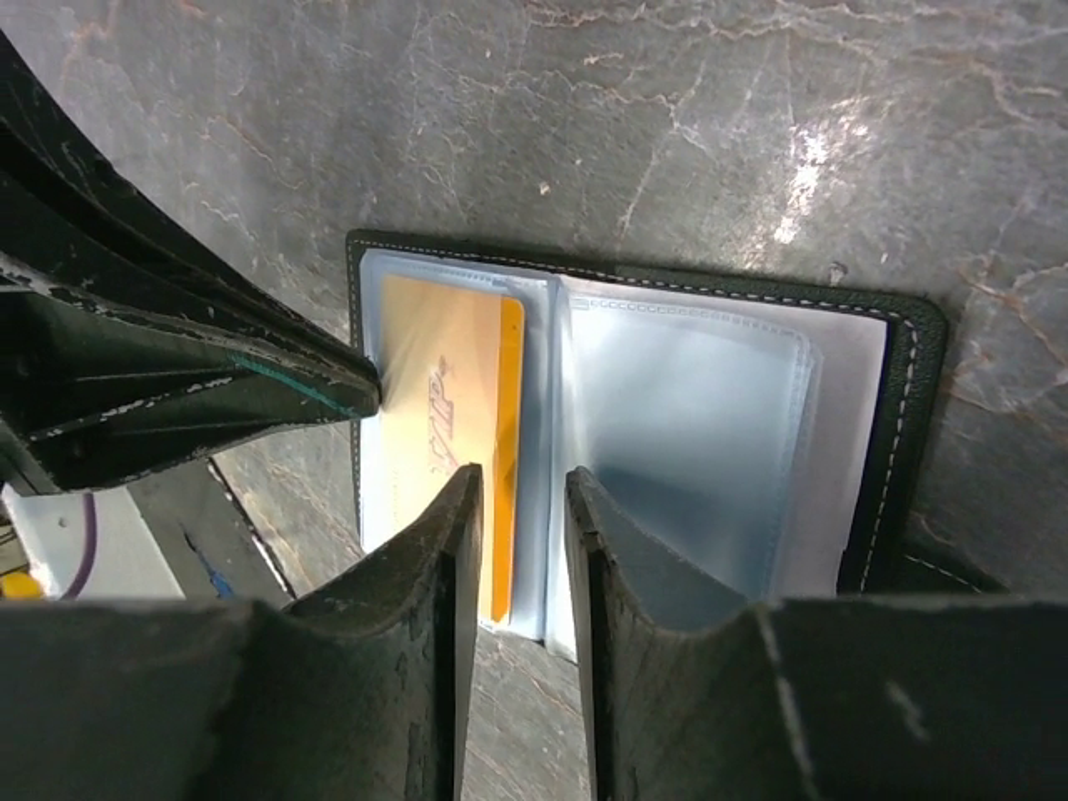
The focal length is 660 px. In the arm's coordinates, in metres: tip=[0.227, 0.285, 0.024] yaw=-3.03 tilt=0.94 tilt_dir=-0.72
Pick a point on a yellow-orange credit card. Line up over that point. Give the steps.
Yellow-orange credit card: pixel (451, 341)
Spot straight below the gripper: (541, 472)
Error right in the picture ≈ -0.029 m
Error up in the picture ≈ 0.028 m
Picture right, in the arm's axes = (cos(yaw), sin(yaw)) = (cos(-3.03), sin(-3.03)) = (-0.994, -0.111)
Picture up, in the arm's axes = (-sin(yaw), cos(yaw)) = (0.111, -0.994)
Move = error right · picture right + error up · picture up = -0.029 · (-0.994, -0.111) + 0.028 · (0.111, -0.994) = (0.032, -0.025) m
Goal = tip + move = (0.227, 0.285) + (0.032, -0.025) = (0.259, 0.260) m
Length of the move = √(0.032² + (-0.025)²) = 0.041 m
Lined up before moving (within 0.02 m)? 0.041 ≥ 0.02, so no
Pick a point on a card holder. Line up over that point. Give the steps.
Card holder: pixel (751, 413)
Spot straight below the gripper: (541, 472)
Error right in the picture ≈ 0.049 m
Error up in the picture ≈ 0.023 m
Picture right, in the arm's axes = (cos(yaw), sin(yaw)) = (cos(-3.03), sin(-3.03)) = (-0.994, -0.111)
Picture up, in the arm's axes = (-sin(yaw), cos(yaw)) = (0.111, -0.994)
Move = error right · picture right + error up · picture up = 0.049 · (-0.994, -0.111) + 0.023 · (0.111, -0.994) = (-0.046, -0.028) m
Goal = tip + move = (0.227, 0.285) + (-0.046, -0.028) = (0.181, 0.257) m
Length of the move = √((-0.046)² + (-0.028)²) = 0.054 m
Lined up before moving (within 0.02 m)? 0.054 ≥ 0.02, so no
